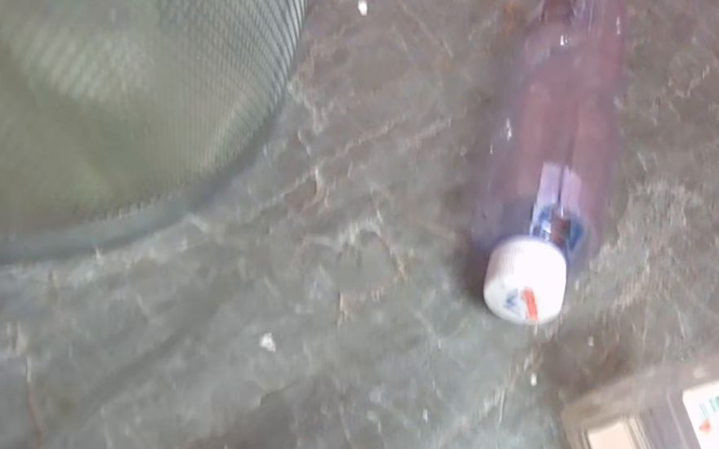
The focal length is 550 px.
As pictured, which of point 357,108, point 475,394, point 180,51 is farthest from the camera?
point 357,108

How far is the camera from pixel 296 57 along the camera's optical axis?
287mm

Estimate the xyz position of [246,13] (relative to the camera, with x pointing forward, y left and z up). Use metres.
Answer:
(0.174, 0.030, 0.054)

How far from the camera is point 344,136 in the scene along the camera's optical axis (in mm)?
269

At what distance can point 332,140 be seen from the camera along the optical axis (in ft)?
0.876

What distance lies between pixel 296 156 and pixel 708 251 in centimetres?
22.9

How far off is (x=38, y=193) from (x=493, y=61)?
231 millimetres

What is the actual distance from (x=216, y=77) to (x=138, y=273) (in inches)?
3.04

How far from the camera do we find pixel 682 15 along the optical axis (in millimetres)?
391

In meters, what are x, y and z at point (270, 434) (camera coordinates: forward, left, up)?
(0.196, 0.031, -0.071)

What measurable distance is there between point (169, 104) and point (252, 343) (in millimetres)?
83

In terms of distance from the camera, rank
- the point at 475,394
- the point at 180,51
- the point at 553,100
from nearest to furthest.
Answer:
1. the point at 180,51
2. the point at 475,394
3. the point at 553,100

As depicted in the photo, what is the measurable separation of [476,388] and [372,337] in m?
0.048

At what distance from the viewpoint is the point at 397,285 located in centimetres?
23.7

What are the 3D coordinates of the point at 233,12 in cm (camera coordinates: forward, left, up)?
(17.0, 3.3, 5.3)

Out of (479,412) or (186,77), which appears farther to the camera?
(479,412)

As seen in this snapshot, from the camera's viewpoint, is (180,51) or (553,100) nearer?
(180,51)

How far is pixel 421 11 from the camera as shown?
32.4 centimetres

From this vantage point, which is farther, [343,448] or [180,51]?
[343,448]

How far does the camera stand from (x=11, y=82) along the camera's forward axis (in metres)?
0.146

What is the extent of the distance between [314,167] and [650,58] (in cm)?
24.6

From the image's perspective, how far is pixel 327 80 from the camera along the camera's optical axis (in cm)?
28.4

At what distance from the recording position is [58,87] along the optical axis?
15.2cm
